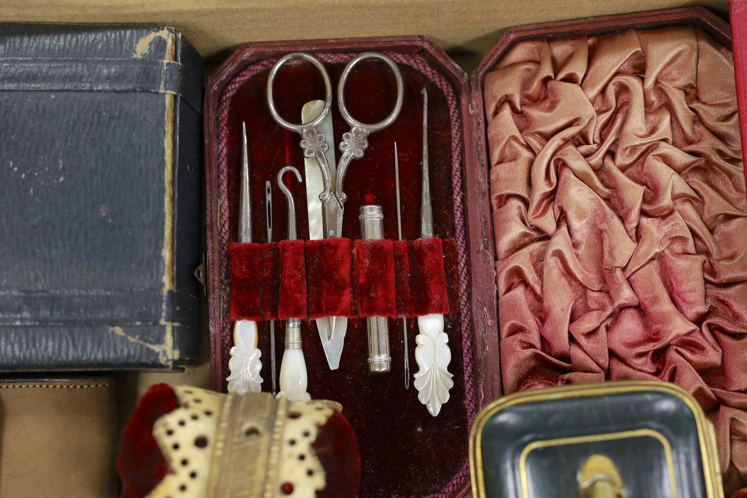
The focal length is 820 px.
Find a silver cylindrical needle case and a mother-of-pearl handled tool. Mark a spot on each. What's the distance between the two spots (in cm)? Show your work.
Silver cylindrical needle case: at (376, 322), depth ≈ 28.5 cm
Mother-of-pearl handled tool: at (430, 323), depth ≈ 28.5 cm
Gap across the image ≈ 1.9 cm
Depth gap = 28.5 - 28.5 = 0.0 cm
Straight-line distance = √(gap across the image² + depth gap²) = √(1.9² + 0.0²) = 1.9 cm
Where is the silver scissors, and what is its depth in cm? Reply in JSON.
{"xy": [348, 138], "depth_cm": 29.1}
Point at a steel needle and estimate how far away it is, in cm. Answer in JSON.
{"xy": [399, 233], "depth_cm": 29.5}
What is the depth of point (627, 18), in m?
0.30
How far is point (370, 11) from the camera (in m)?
0.29
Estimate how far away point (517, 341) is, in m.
0.29
